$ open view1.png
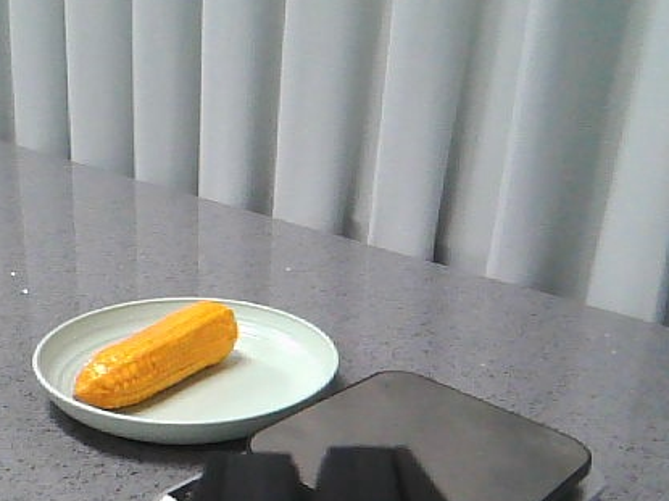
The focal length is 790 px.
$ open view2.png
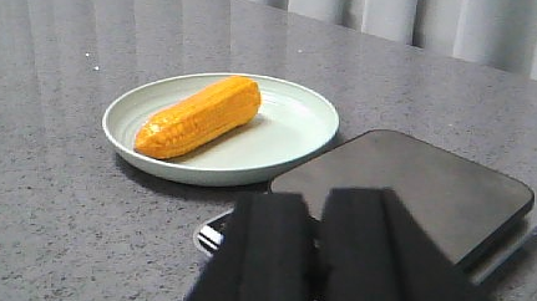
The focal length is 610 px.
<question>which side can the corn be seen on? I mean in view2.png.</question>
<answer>Left.</answer>
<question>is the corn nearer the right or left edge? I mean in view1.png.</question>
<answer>Left.</answer>
